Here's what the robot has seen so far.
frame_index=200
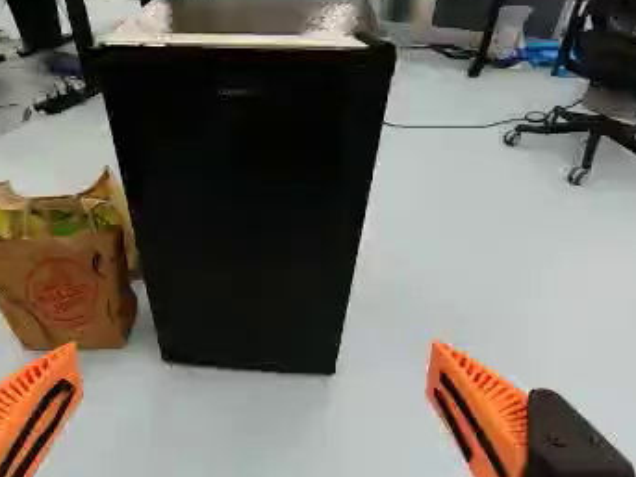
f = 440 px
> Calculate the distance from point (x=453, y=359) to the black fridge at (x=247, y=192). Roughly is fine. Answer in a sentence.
The distance from point (x=453, y=359) to the black fridge at (x=247, y=192) is 646 millimeters.
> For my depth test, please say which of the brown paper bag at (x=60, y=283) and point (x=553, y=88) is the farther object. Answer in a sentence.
Between the brown paper bag at (x=60, y=283) and point (x=553, y=88), the object deeper in the scene is point (x=553, y=88).
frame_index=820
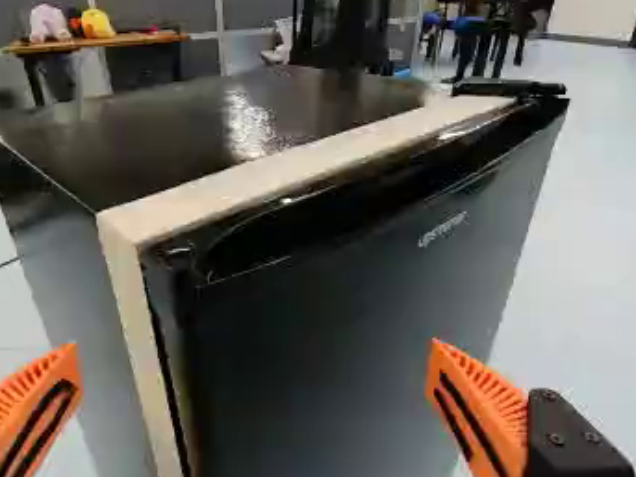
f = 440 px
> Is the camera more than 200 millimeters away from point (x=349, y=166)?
Yes.
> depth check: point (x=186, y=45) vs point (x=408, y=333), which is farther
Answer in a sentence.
For point (x=186, y=45) versus point (x=408, y=333), the deeper object is point (x=186, y=45).
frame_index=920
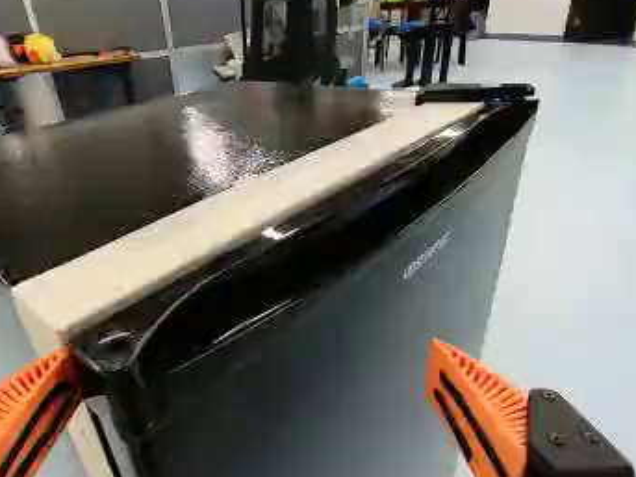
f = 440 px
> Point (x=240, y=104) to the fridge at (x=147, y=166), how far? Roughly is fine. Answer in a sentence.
Point (x=240, y=104) and the fridge at (x=147, y=166) are 196 millimeters apart.
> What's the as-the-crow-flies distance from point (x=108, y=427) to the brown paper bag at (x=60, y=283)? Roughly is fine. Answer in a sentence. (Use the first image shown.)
Point (x=108, y=427) and the brown paper bag at (x=60, y=283) sit about 370 millimeters from each other.
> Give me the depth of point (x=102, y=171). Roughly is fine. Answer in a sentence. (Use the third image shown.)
The scene depth at point (x=102, y=171) is 283 millimeters.
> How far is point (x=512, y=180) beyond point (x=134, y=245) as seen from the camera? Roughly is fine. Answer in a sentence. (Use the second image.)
Compared with point (x=134, y=245), point (x=512, y=180) is farther from the lens by 227 millimeters.
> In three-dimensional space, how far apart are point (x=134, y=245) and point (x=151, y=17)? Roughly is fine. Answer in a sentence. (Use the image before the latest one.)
In the real scene, point (x=134, y=245) and point (x=151, y=17) are separated by 3145 millimeters, point to point.
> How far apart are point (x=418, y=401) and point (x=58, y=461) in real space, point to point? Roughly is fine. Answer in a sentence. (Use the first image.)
A straight line from point (x=418, y=401) to point (x=58, y=461) would be 832 millimeters long.
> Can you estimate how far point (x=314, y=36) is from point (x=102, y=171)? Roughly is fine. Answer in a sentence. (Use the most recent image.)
Going straight from point (x=102, y=171) to point (x=314, y=36) covers 1702 millimeters.
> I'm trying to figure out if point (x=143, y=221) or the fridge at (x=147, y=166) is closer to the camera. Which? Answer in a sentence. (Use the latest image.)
Of point (x=143, y=221) and the fridge at (x=147, y=166), the shallower in depth is point (x=143, y=221).
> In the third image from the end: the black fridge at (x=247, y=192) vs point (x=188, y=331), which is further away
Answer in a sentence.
Checking the black fridge at (x=247, y=192) against point (x=188, y=331), the farther from the camera turns out to be point (x=188, y=331).
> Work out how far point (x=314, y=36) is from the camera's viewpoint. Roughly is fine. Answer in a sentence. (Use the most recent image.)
The depth of point (x=314, y=36) is 1803 millimeters.
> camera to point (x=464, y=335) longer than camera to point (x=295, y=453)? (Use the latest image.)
Yes.
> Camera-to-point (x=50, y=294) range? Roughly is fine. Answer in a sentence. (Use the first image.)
Seen from the camera, point (x=50, y=294) lies at a depth of 1009 millimeters.
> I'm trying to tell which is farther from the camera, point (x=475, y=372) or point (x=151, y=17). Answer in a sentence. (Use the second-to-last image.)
Between point (x=475, y=372) and point (x=151, y=17), the greater distance from the camera belongs to point (x=151, y=17).
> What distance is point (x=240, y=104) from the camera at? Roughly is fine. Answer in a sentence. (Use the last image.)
From the lens, point (x=240, y=104) is about 461 millimeters away.
